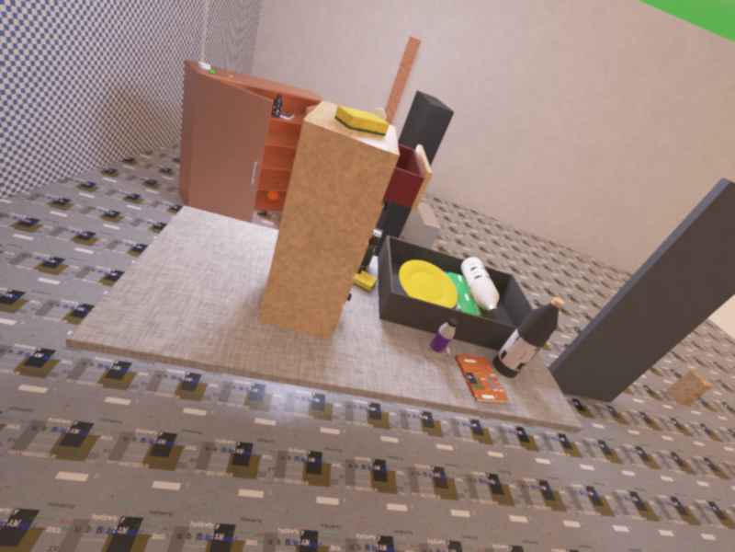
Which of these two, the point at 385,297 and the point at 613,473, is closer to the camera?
the point at 385,297

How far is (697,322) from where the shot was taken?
1.95m

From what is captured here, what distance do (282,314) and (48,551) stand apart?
894 millimetres

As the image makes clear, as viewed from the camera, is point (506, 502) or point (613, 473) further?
point (613, 473)

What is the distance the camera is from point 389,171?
0.78 metres

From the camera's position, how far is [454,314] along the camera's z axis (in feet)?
3.94

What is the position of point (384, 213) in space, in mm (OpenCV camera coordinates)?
(116, -425, 2439)

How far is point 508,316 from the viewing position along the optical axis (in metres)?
1.52

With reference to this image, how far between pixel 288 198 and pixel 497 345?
90.4 centimetres

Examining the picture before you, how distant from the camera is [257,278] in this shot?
117.6 cm

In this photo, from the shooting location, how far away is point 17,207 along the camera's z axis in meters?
1.97

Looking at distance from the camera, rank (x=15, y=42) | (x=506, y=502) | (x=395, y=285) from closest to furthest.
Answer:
(x=395, y=285) < (x=506, y=502) < (x=15, y=42)

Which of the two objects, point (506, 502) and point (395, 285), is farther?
point (506, 502)

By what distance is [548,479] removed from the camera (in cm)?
169.4

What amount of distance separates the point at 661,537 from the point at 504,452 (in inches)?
30.47

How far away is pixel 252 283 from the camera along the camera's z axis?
114.5 cm

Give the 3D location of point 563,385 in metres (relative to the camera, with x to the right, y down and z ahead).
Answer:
(1.214, 0.674, 2.203)

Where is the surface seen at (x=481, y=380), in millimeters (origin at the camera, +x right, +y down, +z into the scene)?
(358, 327, 1115)

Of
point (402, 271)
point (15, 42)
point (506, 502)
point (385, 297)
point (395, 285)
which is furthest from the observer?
point (15, 42)

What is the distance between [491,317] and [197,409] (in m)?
1.23

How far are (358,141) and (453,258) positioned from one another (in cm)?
90.8

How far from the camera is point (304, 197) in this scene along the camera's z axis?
0.82 m

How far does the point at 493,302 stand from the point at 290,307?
72.6cm
